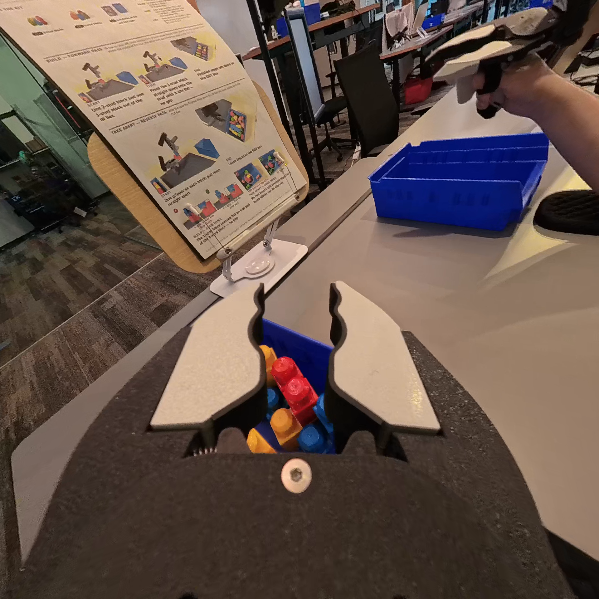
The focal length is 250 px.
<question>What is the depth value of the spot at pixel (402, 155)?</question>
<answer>658 millimetres</answer>
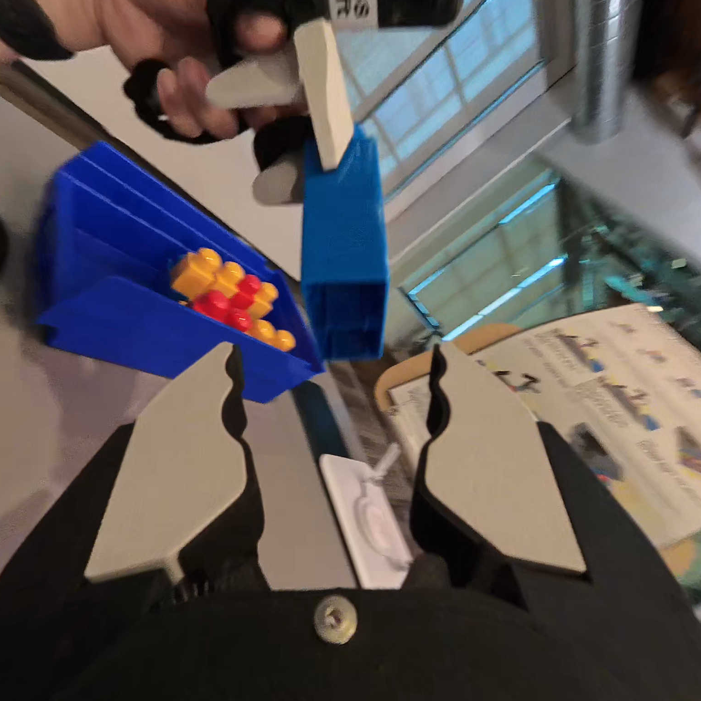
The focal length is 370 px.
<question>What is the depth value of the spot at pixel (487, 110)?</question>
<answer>3229 millimetres</answer>
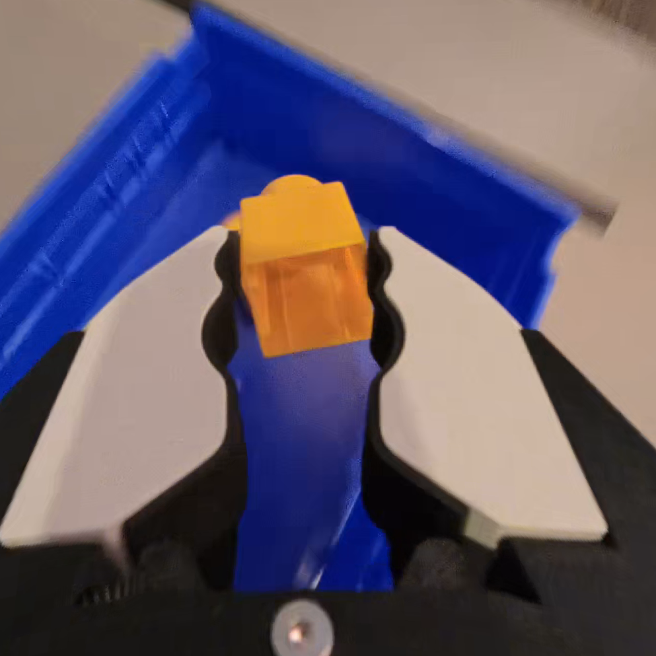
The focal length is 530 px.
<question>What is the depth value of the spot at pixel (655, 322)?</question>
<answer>370 millimetres</answer>
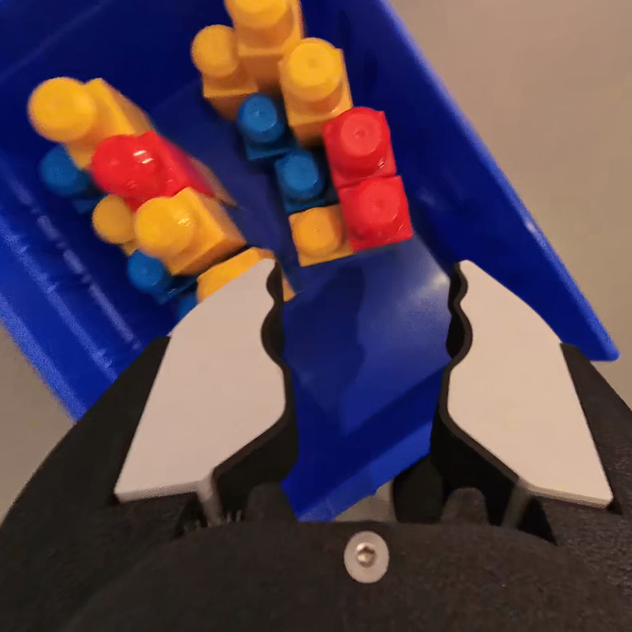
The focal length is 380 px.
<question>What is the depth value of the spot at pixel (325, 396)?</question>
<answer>279 millimetres</answer>
